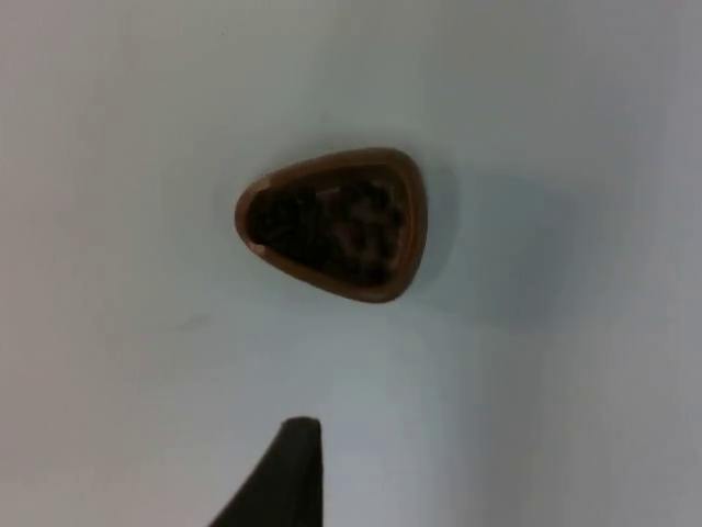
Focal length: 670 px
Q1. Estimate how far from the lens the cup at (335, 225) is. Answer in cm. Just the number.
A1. 34.1

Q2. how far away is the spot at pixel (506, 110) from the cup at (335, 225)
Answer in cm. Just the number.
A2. 10.5

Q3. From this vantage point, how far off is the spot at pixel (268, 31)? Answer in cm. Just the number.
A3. 34.9

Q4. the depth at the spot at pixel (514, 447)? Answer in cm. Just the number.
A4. 34.4

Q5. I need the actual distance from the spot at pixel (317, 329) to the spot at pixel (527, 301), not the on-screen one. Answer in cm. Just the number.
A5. 10.9

